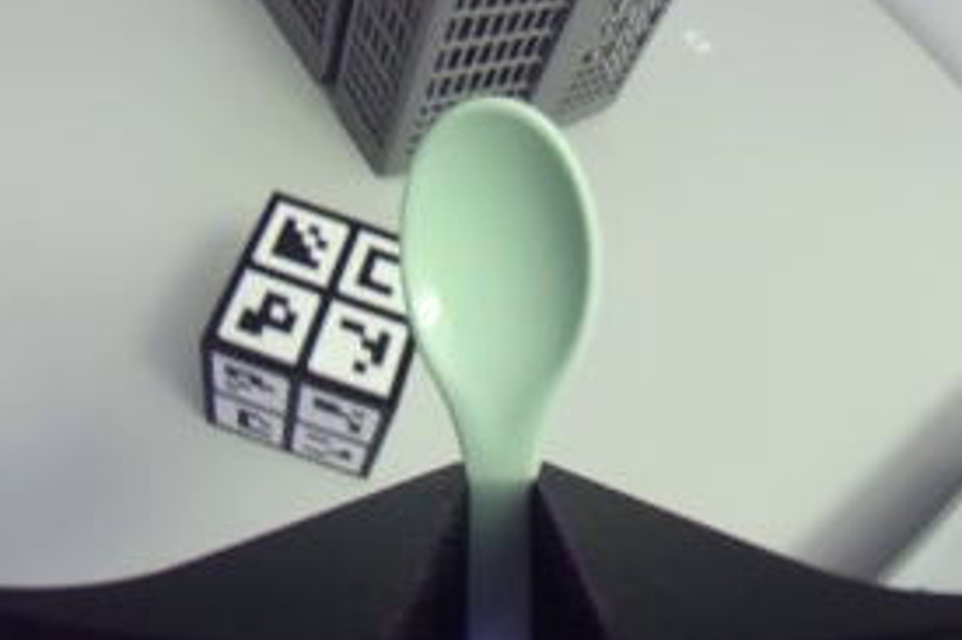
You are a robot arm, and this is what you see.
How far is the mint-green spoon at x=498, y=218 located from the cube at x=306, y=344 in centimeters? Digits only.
13.6
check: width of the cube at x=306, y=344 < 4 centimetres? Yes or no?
No.
